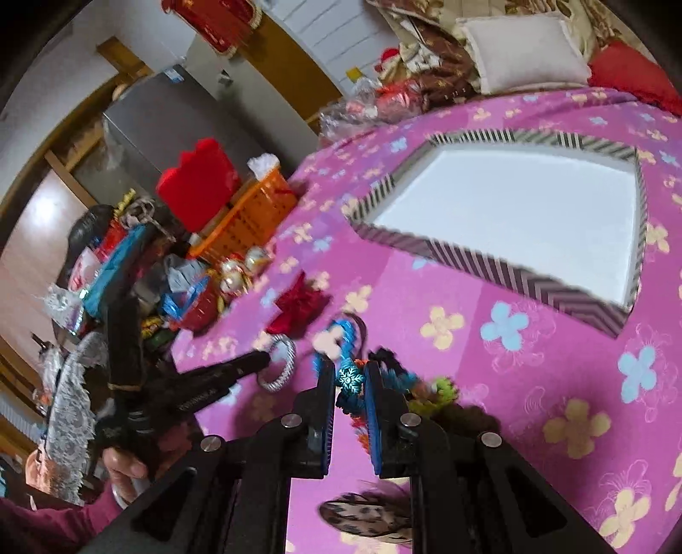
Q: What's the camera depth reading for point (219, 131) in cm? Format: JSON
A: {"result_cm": 110.3}
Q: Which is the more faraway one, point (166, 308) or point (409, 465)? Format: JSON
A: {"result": "point (166, 308)"}
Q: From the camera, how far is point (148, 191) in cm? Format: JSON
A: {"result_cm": 119.0}
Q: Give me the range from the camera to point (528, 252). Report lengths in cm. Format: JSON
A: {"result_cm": 18.6}
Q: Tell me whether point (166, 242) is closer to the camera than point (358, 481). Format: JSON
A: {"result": false}
